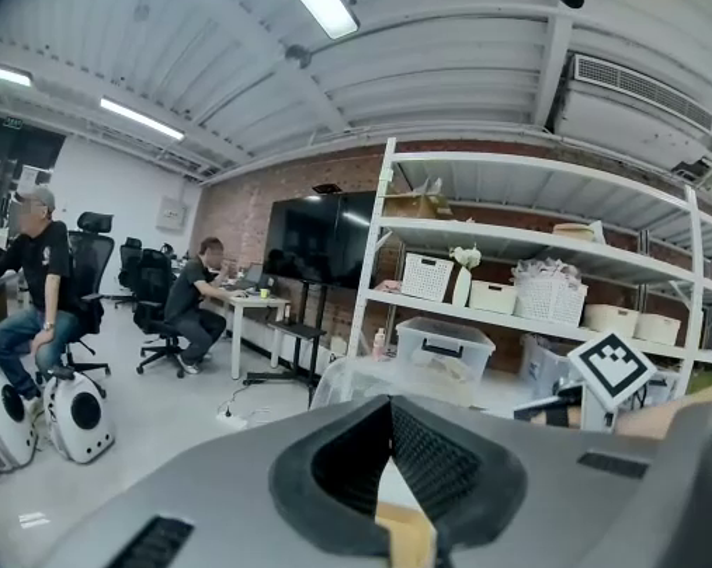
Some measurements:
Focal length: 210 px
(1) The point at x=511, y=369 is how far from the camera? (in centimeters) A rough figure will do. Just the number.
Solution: 125
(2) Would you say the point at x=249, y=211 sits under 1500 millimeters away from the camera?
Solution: No.
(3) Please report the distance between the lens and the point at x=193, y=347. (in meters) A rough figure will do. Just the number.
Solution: 1.53
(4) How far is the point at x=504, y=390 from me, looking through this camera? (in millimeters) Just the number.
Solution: 926
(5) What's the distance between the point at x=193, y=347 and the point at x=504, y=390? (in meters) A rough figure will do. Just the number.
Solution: 2.26
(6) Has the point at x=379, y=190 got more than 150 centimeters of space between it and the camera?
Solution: No.
